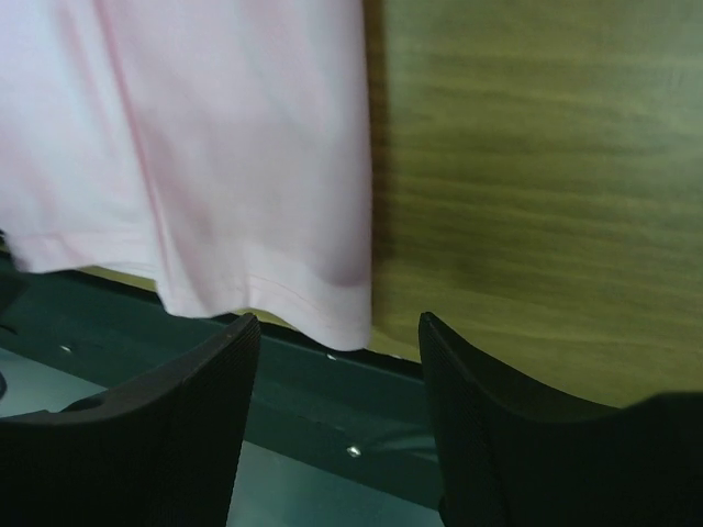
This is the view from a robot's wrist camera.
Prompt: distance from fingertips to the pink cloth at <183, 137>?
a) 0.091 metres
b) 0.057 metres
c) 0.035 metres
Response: a) 0.091 metres

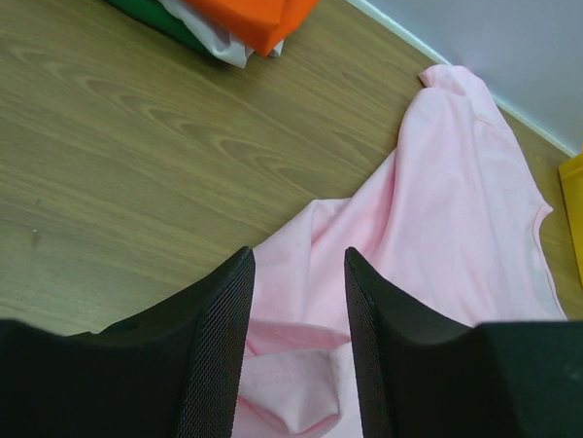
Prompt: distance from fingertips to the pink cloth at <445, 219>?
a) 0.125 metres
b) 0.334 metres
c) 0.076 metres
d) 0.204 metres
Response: b) 0.334 metres

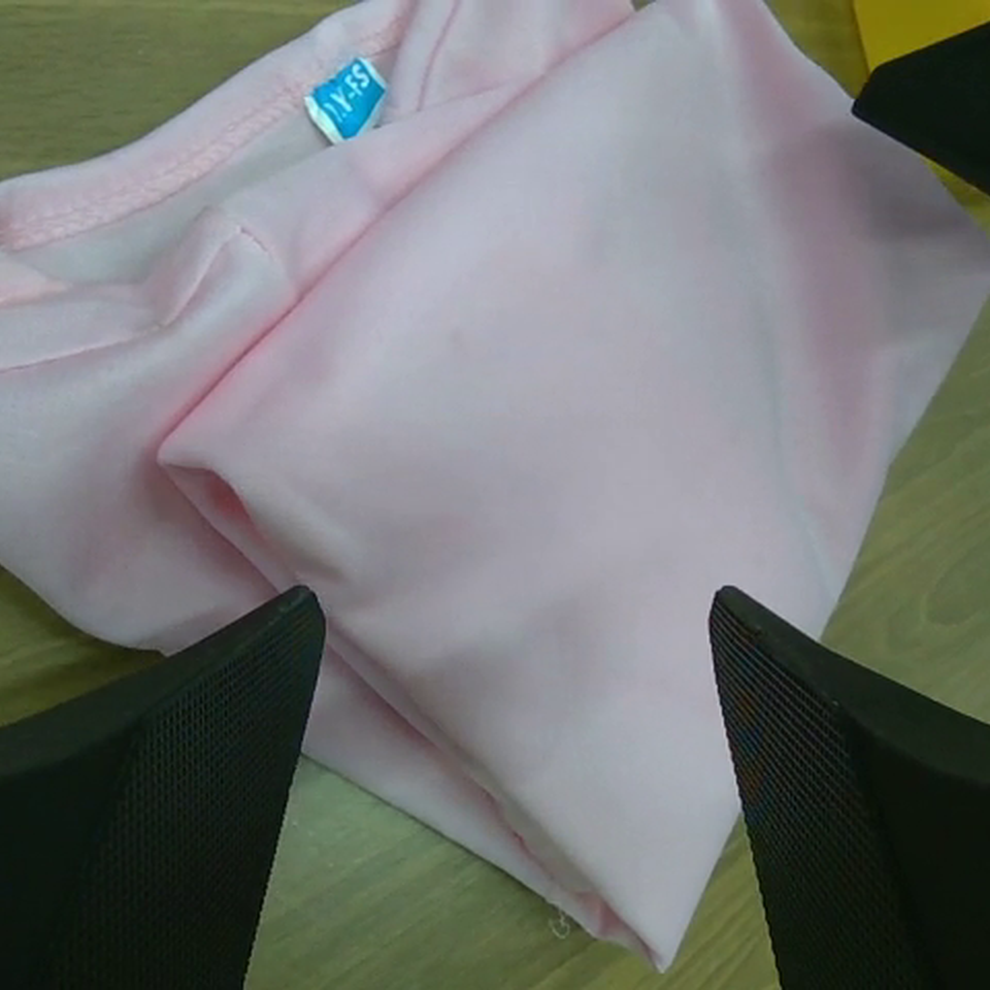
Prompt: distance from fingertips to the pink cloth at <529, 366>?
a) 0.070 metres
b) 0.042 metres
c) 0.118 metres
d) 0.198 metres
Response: a) 0.070 metres

